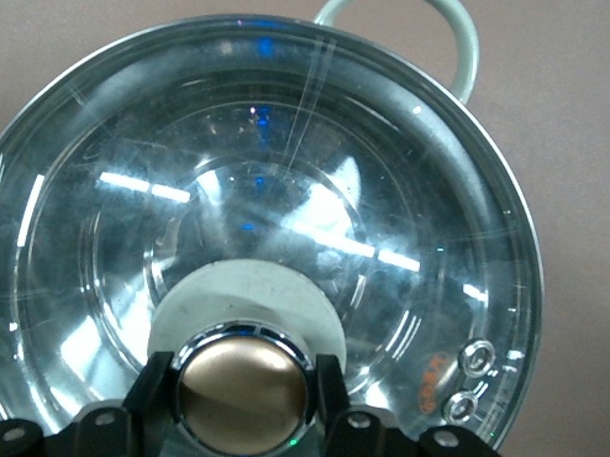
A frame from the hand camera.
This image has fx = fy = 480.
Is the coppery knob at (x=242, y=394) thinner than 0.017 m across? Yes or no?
No
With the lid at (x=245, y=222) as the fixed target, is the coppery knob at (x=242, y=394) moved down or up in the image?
Up
